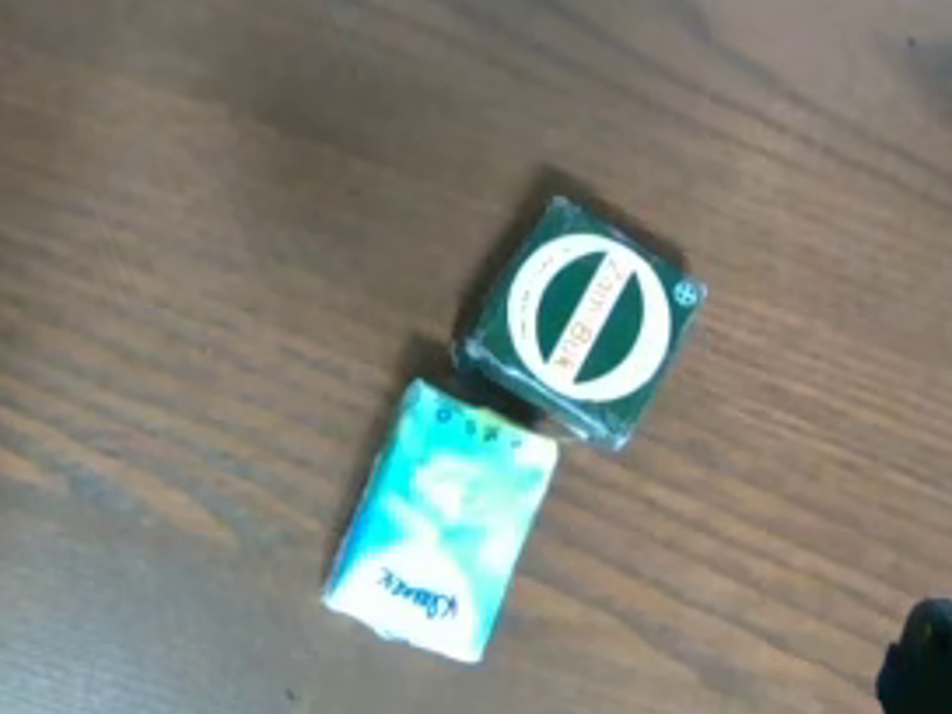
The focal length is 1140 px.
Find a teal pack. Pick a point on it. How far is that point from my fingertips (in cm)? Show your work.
Where the fingertips would meet: pixel (316, 669), depth ≈ 9.5 cm
Teal pack: pixel (463, 470), depth ≈ 35.5 cm
Ahead = object depth − fingertip depth = 35.5 − 9.5 = 26.0 cm
Right of the fingertips ≈ 4.3 cm
Down from the fingertips ≈ 3.0 cm
Total distance = √(ahead² + right² + down²) = √(26.0² + 4.3² + 3.0²) = 26.5 cm
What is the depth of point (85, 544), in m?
0.370
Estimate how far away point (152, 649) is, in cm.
36.4
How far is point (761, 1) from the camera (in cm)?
44.2
